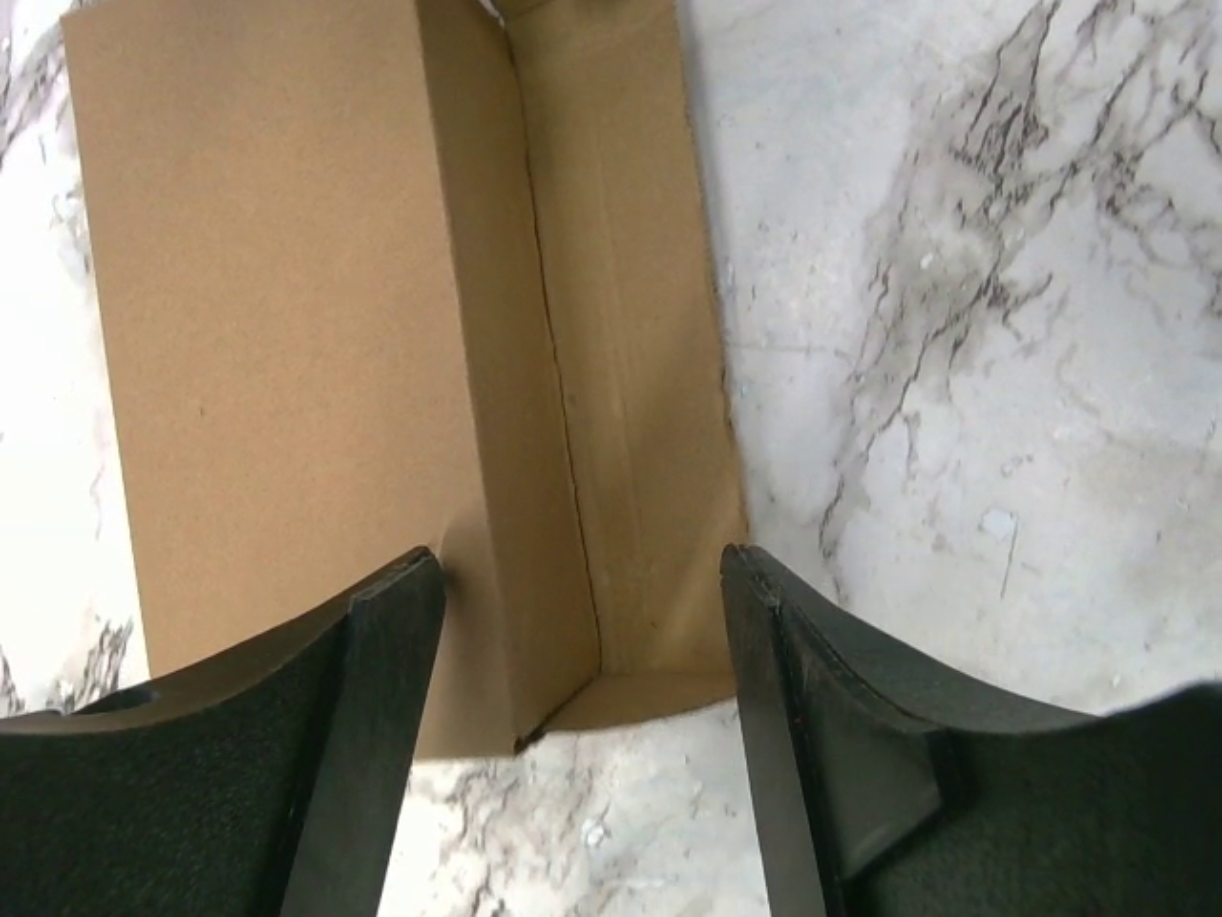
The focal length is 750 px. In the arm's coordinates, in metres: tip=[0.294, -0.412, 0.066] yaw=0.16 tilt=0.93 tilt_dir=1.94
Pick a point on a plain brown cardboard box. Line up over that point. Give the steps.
Plain brown cardboard box: at (405, 291)
Going straight down, the gripper lands at: (632, 546)
Error right in the picture ≈ -0.036 m
Error up in the picture ≈ 0.054 m
Picture right, in the arm's axes = (cos(yaw), sin(yaw)) = (cos(0.16), sin(0.16)) = (0.987, 0.159)
Picture up, in the arm's axes = (-sin(yaw), cos(yaw)) = (-0.159, 0.987)
Move = error right × picture right + error up × picture up = -0.036 × (0.987, 0.159) + 0.054 × (-0.159, 0.987) = (-0.044, 0.048) m
Goal = tip + move = (0.294, -0.412) + (-0.044, 0.048) = (0.250, -0.364) m
Distance to move = √((-0.044)² + 0.048²) = 0.065 m
Lined up before the move (within 0.02 m)? 0.065 ≥ 0.02, so no
